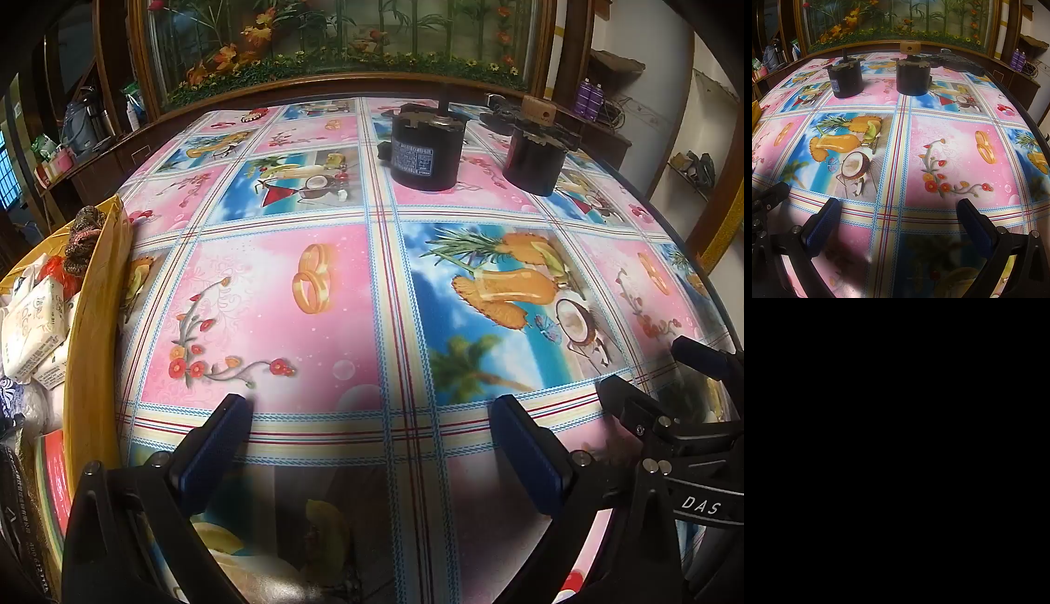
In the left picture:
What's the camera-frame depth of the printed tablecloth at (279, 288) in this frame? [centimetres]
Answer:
15.4
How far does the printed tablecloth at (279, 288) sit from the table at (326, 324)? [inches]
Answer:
1.5
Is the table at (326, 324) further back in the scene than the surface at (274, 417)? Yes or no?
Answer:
yes
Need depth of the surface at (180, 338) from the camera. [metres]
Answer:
0.134
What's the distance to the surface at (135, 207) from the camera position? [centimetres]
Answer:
22.5
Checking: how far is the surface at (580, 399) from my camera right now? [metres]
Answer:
0.112
